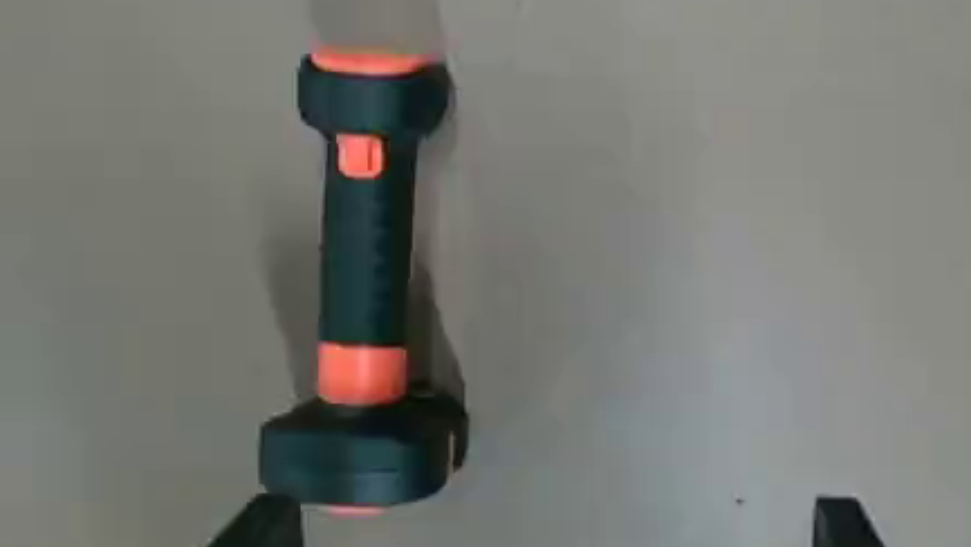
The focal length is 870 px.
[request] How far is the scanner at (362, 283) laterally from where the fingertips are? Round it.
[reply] left by 8 centimetres
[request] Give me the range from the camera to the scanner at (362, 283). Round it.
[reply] 31 centimetres
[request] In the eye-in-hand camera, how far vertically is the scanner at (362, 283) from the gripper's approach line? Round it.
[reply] up by 1 centimetre
